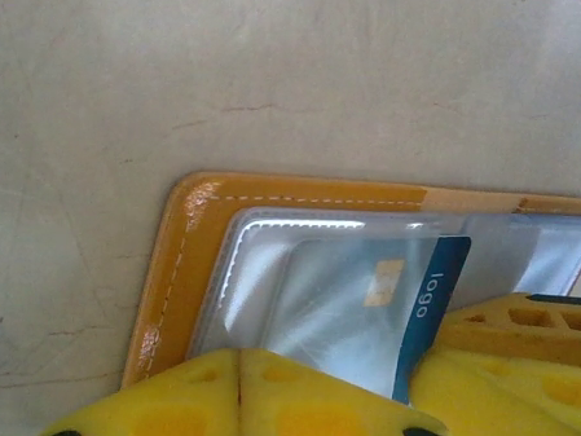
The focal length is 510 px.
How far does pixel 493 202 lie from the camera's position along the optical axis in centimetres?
12.8

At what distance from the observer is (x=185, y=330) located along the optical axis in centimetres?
8.5

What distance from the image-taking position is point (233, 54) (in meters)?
0.070

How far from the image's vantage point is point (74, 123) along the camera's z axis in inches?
2.38

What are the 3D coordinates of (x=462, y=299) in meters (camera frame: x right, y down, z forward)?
(0.044, 0.021, 0.140)

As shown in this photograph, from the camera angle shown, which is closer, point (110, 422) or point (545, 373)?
point (110, 422)

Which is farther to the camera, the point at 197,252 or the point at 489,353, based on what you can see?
the point at 489,353

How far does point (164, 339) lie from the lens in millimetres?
84

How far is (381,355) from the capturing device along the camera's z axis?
0.121 m

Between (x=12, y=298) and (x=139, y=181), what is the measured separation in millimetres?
24

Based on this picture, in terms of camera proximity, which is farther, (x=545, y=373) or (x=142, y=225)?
(x=545, y=373)

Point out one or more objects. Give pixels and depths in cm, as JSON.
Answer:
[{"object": "open card holder", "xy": [167, 261], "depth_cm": 7.7}]

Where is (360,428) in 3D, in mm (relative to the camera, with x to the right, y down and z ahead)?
(9, 27, 69)

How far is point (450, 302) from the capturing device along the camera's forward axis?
13.7 cm

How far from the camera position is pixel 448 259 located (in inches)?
4.75

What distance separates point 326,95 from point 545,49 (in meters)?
0.062

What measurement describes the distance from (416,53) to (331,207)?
3.1 cm
